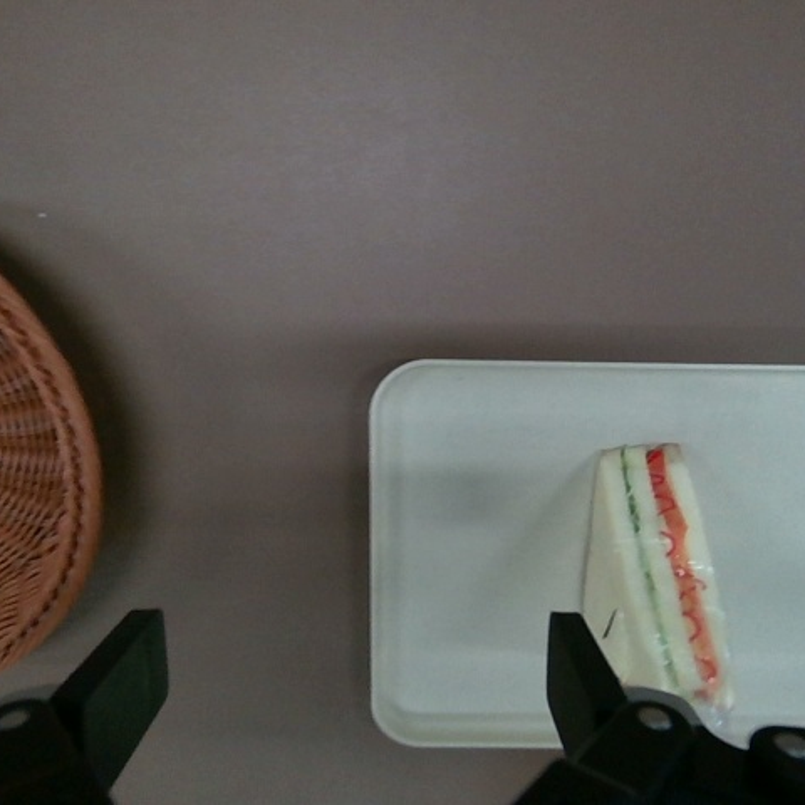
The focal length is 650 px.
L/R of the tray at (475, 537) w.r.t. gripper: right
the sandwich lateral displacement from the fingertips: 147mm right
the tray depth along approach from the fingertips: 239mm
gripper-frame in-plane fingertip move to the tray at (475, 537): 55mm right, 68mm down
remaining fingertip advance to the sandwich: 178mm
